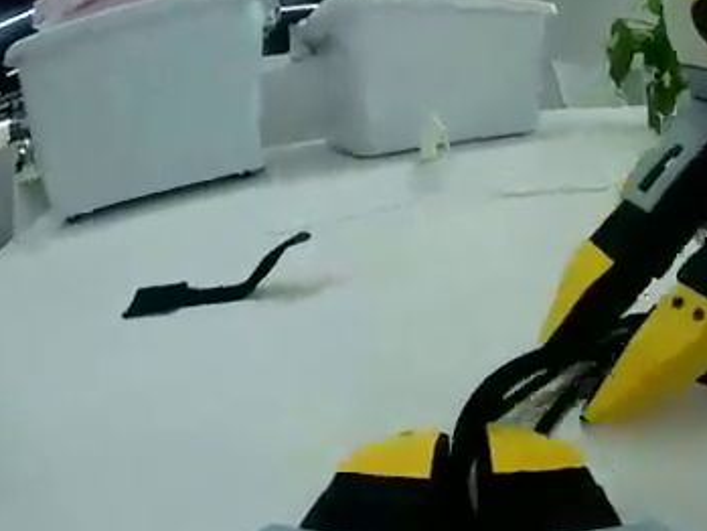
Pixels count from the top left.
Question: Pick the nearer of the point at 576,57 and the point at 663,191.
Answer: point at 663,191

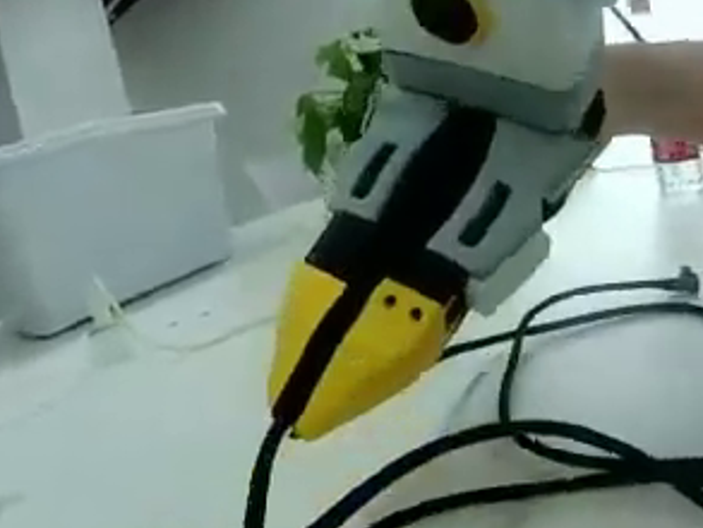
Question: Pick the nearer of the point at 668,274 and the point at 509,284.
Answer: point at 509,284

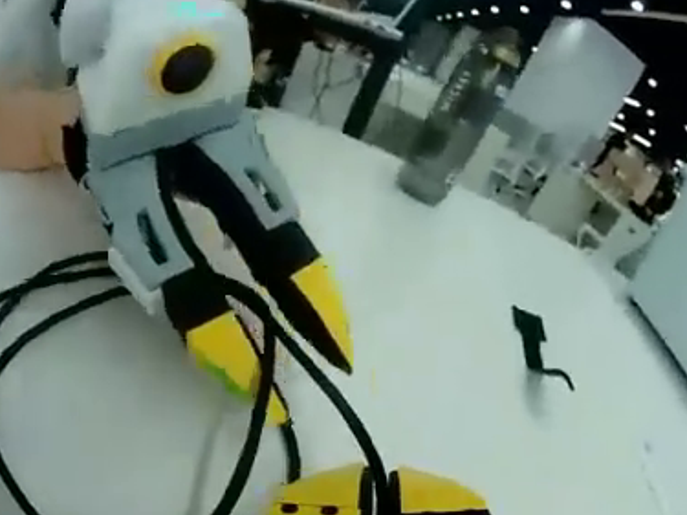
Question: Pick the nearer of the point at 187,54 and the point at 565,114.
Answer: point at 187,54

